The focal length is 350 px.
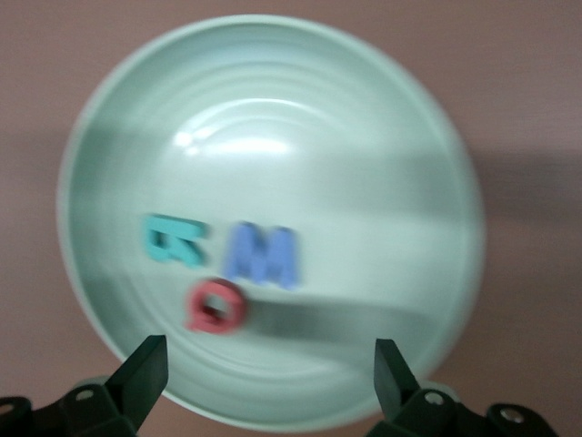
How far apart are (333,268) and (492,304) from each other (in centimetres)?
8.3

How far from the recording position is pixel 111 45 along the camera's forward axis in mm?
184

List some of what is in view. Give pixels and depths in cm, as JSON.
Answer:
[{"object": "red letter", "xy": [216, 305], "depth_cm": 19.9}, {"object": "teal letter", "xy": [174, 238], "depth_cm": 19.0}]

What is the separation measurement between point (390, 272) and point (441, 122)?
0.08 m

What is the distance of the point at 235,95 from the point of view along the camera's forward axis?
6.72 inches

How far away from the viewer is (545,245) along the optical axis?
0.17 m

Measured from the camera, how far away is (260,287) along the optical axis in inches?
7.60

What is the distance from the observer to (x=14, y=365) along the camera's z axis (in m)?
0.24

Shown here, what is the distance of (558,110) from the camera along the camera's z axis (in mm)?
156

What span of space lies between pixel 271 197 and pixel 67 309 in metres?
0.16

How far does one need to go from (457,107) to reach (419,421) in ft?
0.44

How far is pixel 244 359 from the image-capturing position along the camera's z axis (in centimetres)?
20.2

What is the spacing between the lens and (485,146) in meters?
0.16

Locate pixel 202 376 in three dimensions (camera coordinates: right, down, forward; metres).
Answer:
(-0.052, 0.088, 0.200)

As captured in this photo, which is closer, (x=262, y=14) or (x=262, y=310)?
(x=262, y=14)

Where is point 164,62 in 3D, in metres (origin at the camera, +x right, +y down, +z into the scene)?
(-0.059, -0.073, 0.160)
